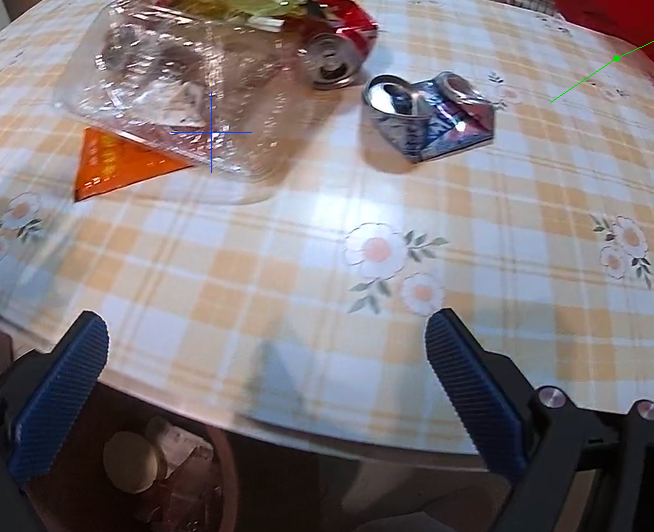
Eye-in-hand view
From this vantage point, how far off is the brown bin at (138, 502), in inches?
16.4 inches or so.
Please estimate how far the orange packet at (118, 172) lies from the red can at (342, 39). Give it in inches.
Somewhere around 8.0 inches.
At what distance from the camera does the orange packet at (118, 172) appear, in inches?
That's 10.2 inches.
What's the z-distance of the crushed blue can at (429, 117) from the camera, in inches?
Its depth is about 10.6 inches.
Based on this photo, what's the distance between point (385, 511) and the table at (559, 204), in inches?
Close to 21.9 inches.
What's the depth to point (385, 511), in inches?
About 22.7 inches.
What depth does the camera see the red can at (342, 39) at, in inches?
10.9 inches from the camera.
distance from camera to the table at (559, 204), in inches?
10.2 inches, roughly.
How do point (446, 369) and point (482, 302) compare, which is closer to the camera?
Point (446, 369) is the nearer one.
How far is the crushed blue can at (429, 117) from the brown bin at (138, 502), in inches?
approx 21.6 inches
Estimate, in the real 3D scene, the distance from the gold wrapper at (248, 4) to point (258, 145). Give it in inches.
~4.2 inches
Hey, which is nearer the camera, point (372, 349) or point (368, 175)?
Point (372, 349) is closer to the camera.
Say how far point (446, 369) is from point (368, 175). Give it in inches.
approx 7.3 inches
